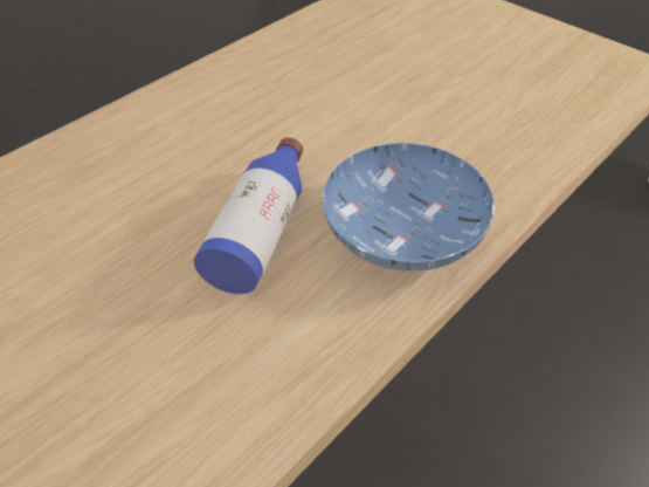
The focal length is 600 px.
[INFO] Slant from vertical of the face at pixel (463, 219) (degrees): 62°
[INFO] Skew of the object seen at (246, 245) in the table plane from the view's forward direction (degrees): 19°
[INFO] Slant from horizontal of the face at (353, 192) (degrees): 33°
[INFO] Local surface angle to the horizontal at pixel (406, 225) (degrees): 0°
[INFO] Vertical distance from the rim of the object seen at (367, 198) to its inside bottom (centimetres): 4.3 centimeters
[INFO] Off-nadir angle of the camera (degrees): 42°
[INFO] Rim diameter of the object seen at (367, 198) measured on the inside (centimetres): 17.5 centimeters
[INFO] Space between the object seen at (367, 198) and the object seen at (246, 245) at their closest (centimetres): 3.0 centimeters
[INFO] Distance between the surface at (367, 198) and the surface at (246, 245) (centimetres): 17.3 centimeters
